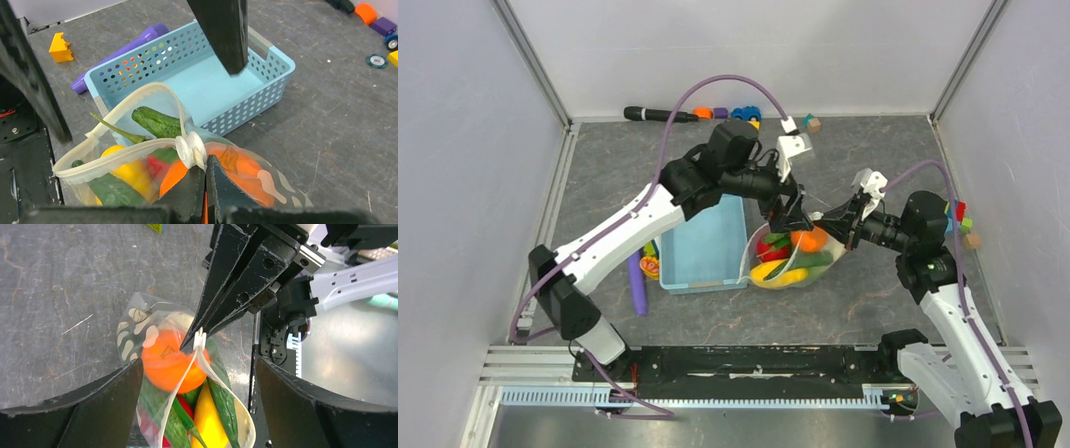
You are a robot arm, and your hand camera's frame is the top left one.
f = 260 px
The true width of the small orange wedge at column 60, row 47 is 4.4 centimeters.
